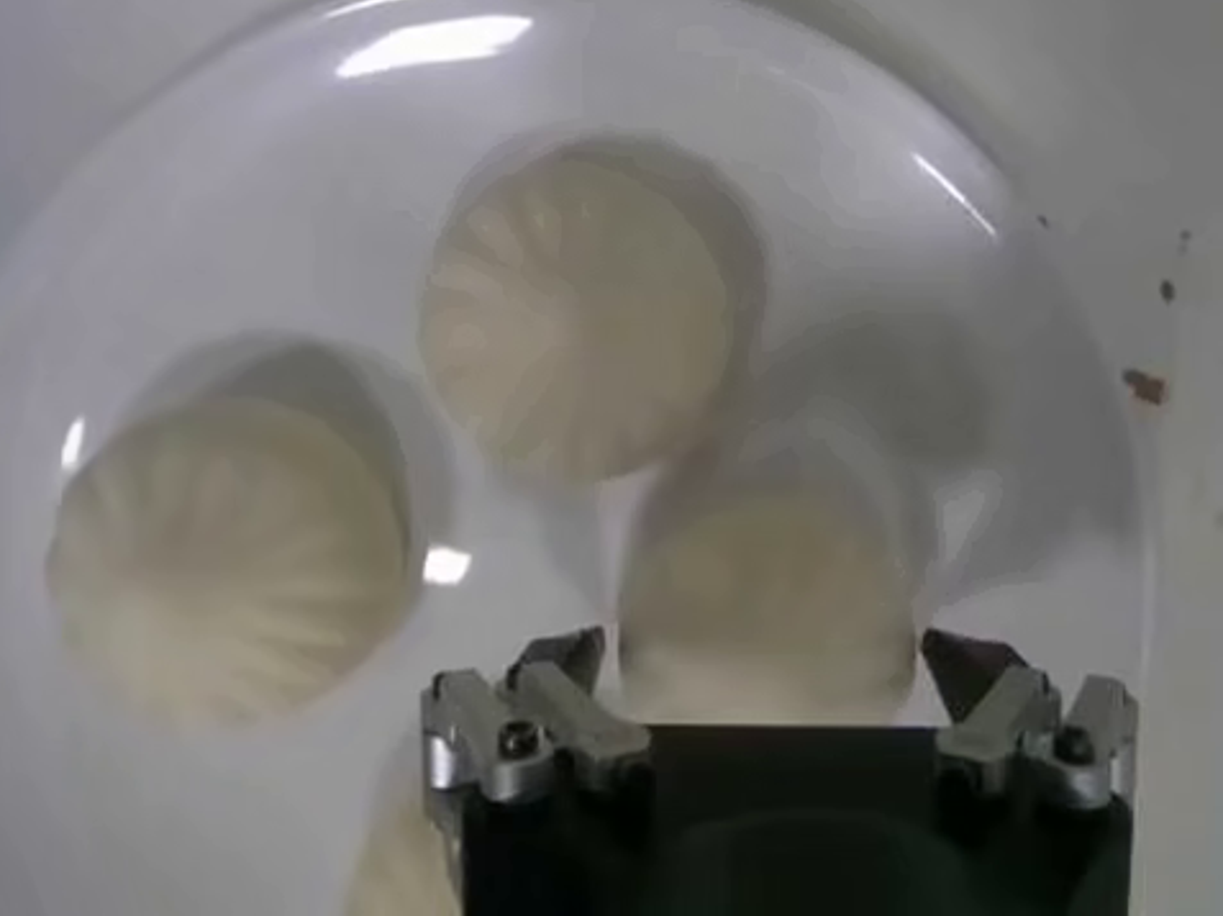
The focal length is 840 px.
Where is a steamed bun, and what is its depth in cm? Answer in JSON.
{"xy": [224, 563], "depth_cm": 20.6}
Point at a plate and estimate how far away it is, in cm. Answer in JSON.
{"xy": [219, 257], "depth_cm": 21.4}
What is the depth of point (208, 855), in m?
0.226
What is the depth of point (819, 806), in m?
0.139
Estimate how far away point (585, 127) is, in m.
0.222
